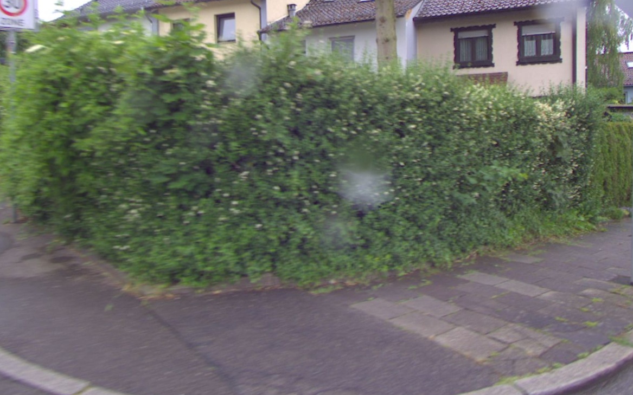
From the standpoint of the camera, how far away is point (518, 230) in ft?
24.8

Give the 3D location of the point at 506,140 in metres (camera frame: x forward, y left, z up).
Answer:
(7.31, -2.53, 0.75)

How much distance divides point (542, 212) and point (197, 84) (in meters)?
5.68

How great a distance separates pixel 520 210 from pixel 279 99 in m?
4.35

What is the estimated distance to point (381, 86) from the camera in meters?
5.66

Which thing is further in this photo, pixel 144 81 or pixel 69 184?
pixel 69 184

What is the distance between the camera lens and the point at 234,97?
4.93 metres

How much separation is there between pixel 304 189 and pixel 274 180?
1.11ft

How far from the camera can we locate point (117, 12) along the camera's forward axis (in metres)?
5.70

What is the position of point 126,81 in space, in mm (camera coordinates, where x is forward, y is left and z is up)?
(4819, 1755, 1031)

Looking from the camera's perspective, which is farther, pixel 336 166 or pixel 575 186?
pixel 575 186

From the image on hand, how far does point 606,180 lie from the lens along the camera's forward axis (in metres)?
10.3

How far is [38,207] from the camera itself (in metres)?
6.41

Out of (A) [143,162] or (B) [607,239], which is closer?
(A) [143,162]

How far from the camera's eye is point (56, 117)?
5253 millimetres

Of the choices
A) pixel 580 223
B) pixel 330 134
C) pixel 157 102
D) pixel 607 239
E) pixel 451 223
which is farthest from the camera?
pixel 580 223

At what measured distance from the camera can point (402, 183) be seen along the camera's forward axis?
5935 millimetres

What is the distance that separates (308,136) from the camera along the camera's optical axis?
17.2 ft

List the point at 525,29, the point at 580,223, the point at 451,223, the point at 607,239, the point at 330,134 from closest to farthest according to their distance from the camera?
the point at 330,134 < the point at 451,223 < the point at 607,239 < the point at 580,223 < the point at 525,29

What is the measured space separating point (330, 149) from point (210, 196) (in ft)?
4.22

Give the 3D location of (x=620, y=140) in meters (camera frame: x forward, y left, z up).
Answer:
(10.71, -5.87, 1.09)

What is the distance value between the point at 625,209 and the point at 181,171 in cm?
914

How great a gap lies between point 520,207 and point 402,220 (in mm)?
2878
